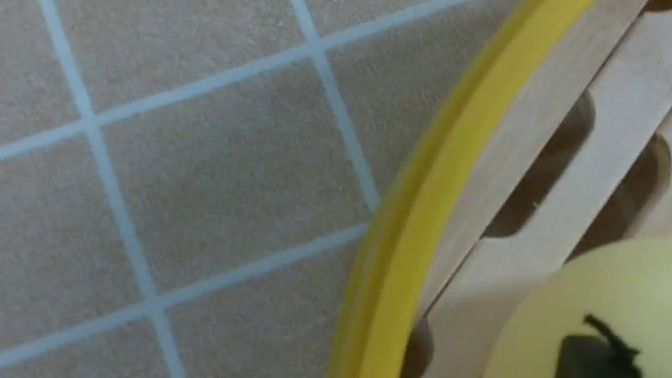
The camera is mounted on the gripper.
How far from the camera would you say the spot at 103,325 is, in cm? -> 17.1 cm
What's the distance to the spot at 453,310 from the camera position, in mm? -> 149 mm
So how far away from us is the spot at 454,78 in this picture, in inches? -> 6.9 in
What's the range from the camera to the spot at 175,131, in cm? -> 17.5 cm
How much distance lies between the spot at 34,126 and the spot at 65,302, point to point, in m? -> 0.035 m
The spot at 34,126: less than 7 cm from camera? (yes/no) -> no
